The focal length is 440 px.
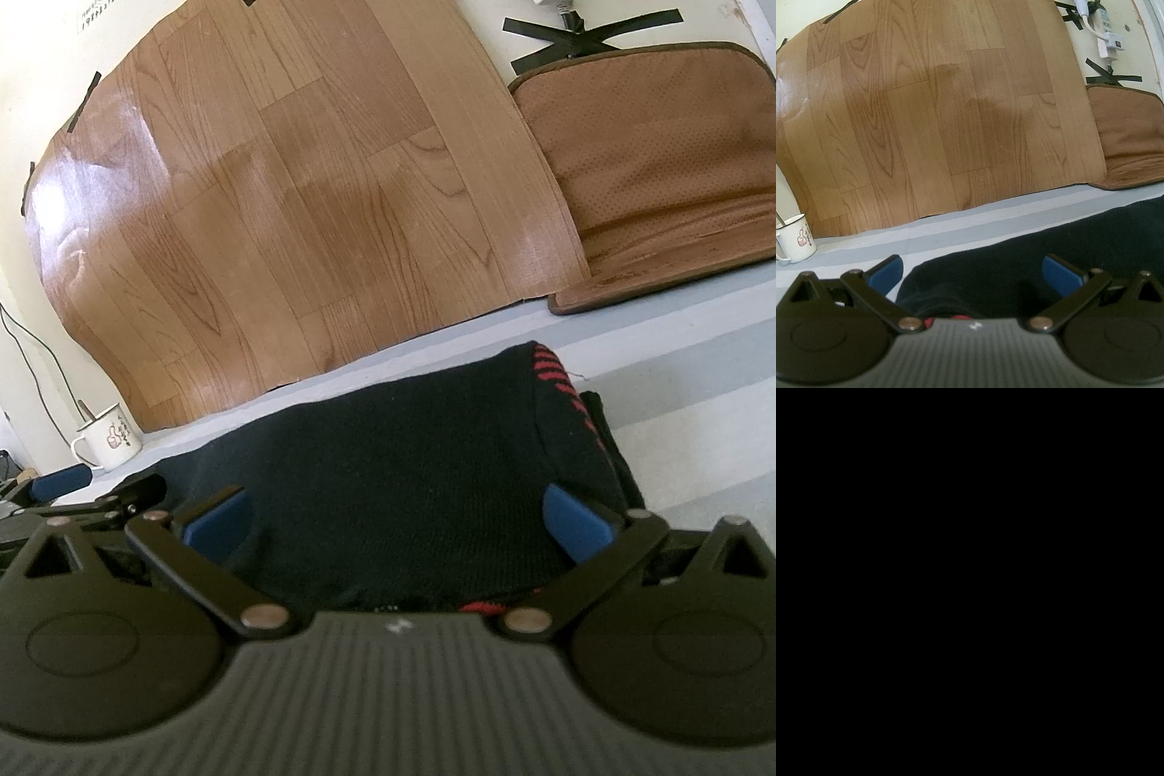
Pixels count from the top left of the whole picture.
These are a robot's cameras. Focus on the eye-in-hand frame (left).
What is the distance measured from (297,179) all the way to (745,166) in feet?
1.52

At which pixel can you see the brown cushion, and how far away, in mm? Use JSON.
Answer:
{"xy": [675, 167], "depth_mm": 320}

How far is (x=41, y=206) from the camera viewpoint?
1.803 feet

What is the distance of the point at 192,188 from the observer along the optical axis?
0.47 meters

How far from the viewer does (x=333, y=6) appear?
0.34m

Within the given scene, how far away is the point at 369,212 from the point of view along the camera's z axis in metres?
0.44

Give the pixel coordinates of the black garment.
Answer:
[407, 478]

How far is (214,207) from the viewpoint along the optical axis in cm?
47.5

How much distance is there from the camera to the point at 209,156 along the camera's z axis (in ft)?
1.47

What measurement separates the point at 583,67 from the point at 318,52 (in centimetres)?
26.4

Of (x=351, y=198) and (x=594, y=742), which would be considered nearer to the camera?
(x=594, y=742)

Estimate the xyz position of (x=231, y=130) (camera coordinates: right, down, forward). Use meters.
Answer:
(-0.181, -0.292, 0.429)

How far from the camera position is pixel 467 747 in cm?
3.6

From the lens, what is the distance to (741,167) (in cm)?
29.1

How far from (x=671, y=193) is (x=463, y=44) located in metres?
0.24

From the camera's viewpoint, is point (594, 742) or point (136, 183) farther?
point (136, 183)

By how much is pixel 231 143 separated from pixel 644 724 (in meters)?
0.55

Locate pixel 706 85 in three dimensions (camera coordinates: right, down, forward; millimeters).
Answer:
(298, -289, 269)

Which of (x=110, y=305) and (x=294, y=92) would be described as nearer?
(x=294, y=92)
